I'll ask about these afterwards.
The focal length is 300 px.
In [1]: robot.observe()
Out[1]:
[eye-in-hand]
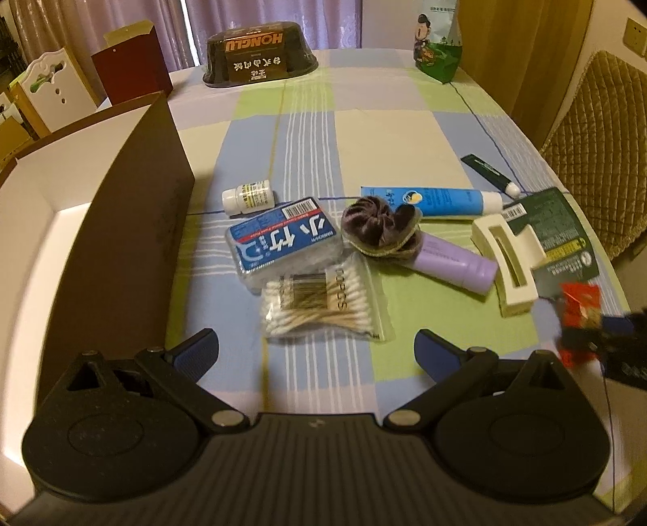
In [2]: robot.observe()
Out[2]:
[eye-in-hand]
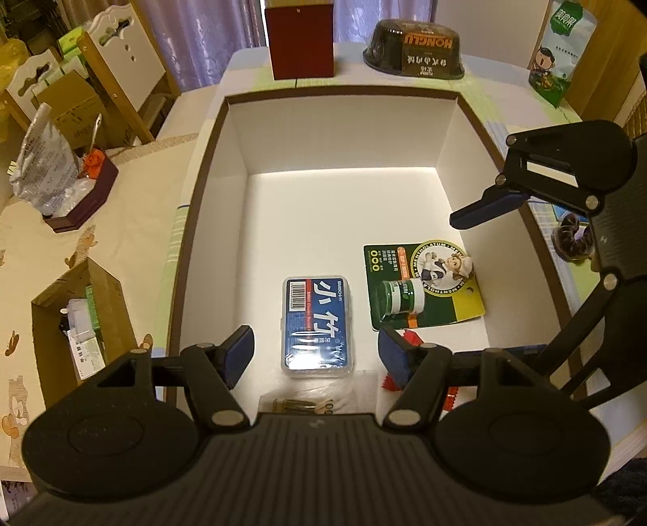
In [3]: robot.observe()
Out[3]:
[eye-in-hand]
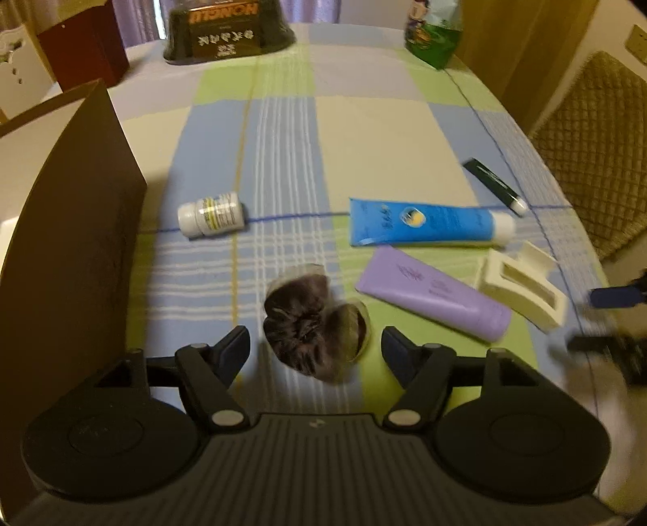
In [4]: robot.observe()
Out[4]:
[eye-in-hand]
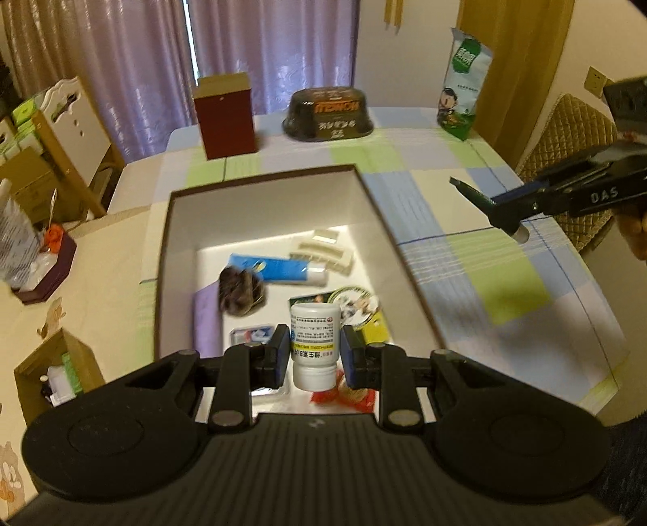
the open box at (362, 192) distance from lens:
366 mm
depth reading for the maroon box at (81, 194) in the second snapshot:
666 mm
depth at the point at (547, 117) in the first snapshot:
679 mm
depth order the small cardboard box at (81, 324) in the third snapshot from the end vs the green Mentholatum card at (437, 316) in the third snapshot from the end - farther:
The small cardboard box
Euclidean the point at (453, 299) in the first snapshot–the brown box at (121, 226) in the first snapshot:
249 mm
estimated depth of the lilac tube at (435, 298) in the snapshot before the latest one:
187 mm
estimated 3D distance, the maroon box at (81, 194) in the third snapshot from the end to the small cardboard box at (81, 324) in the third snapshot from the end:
411 mm
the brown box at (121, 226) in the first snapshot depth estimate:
165 mm
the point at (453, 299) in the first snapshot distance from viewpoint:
225 mm
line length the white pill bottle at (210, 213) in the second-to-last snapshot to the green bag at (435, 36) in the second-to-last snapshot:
425 mm
